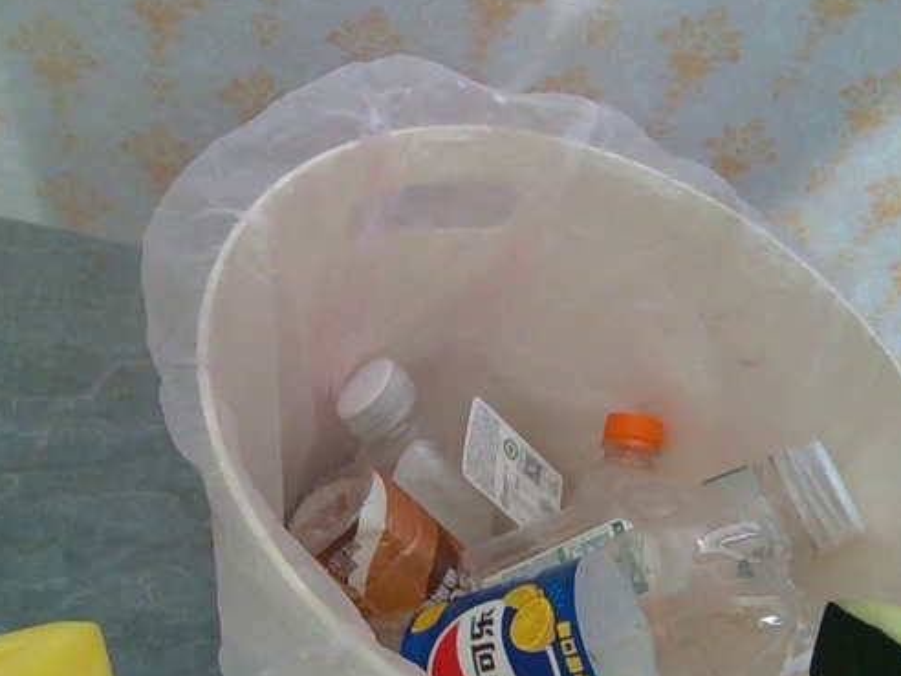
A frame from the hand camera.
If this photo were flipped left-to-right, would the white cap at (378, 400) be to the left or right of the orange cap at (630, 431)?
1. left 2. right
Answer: 2
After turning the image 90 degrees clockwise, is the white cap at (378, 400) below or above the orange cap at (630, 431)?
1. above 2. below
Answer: 1
